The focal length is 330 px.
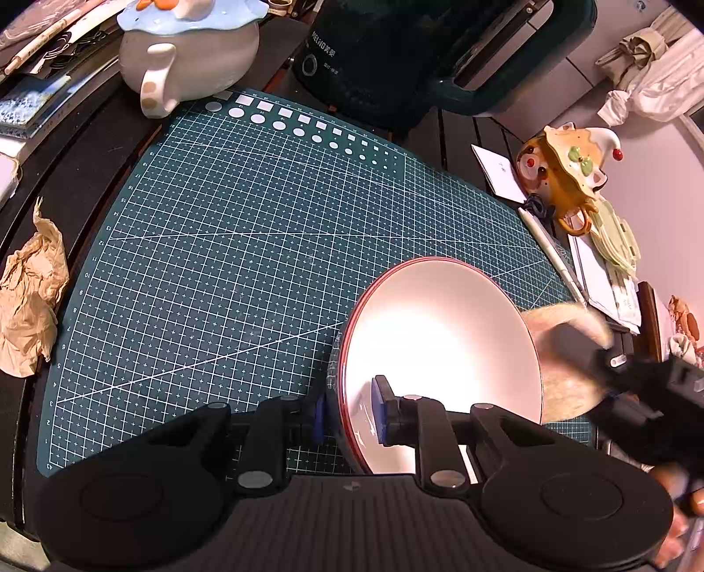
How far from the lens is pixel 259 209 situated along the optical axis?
0.620 ft

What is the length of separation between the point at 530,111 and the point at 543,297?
1.69 m

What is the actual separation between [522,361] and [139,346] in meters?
0.20

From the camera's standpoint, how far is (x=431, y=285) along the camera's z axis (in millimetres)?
157

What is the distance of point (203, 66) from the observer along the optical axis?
15.3cm

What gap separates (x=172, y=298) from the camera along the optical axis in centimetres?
15.1

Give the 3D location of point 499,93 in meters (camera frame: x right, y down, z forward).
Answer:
(0.108, -0.157, 0.185)

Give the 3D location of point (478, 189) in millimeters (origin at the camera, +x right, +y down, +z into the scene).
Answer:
(127, -120, 299)

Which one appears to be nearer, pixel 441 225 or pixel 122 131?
pixel 122 131

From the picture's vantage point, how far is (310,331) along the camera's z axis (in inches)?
7.05

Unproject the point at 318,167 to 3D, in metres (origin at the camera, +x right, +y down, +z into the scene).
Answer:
(-0.024, -0.101, 0.219)

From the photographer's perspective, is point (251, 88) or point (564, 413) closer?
point (564, 413)

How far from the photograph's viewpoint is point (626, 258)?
388mm

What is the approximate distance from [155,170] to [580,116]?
1.90 metres

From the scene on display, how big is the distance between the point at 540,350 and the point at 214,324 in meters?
0.17

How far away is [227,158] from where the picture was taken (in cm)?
19.0

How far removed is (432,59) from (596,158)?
0.753 feet

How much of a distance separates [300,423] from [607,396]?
0.16 m

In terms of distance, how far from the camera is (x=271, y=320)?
172 mm

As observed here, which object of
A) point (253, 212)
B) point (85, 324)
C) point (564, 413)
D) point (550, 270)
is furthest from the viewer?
point (550, 270)

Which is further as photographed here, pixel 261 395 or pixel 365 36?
pixel 365 36

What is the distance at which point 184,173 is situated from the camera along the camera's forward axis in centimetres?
17.4

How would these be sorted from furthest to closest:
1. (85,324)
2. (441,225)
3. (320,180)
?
(441,225), (320,180), (85,324)
